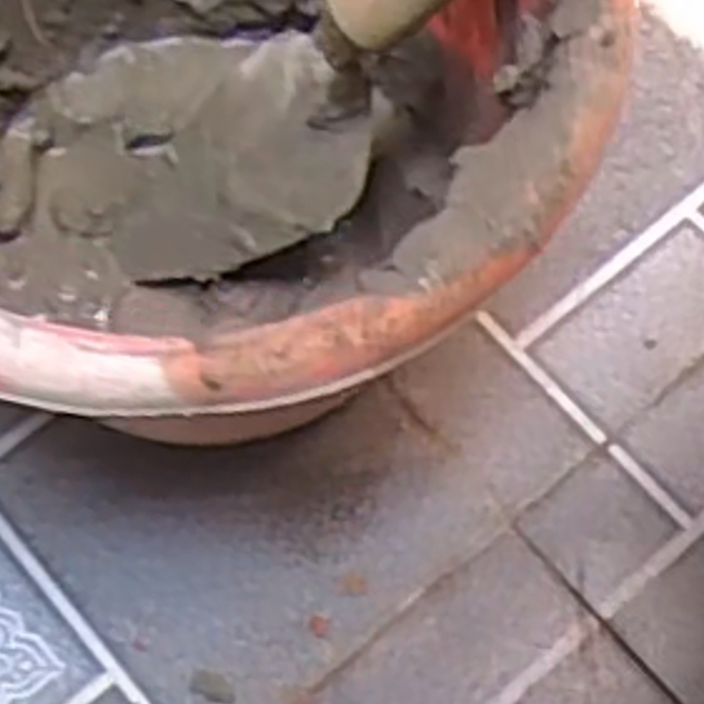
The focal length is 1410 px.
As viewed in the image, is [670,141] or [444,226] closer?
[444,226]

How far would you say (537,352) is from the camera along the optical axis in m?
0.579

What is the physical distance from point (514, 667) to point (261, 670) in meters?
0.095

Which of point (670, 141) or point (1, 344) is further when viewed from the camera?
point (670, 141)

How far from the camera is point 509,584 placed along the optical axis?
0.537 metres

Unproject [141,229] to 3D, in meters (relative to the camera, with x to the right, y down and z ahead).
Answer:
(-0.084, -0.049, 0.573)

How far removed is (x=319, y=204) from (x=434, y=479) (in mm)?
119

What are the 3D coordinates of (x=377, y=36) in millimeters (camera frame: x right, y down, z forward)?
(8, -101, 456)

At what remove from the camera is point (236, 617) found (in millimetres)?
534

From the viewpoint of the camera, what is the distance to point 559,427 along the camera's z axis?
0.565 metres

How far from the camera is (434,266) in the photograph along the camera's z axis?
37.7 centimetres

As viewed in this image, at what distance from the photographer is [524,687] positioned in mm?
521

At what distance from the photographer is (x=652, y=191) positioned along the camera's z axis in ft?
1.984

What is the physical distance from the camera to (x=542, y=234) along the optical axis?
38.3 cm

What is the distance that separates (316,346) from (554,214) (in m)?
0.076

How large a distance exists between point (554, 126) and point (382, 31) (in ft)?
0.270

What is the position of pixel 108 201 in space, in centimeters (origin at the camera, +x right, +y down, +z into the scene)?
(-10.3, -6.3, 60.4)

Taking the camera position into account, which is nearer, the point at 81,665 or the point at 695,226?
the point at 81,665

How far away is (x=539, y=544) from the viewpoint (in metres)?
0.544

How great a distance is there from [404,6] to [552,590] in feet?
0.745

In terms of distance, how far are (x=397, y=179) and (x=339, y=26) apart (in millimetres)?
106

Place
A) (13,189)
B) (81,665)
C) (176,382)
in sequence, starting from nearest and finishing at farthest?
(176,382) < (81,665) < (13,189)

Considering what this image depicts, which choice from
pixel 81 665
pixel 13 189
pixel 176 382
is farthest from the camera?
pixel 13 189
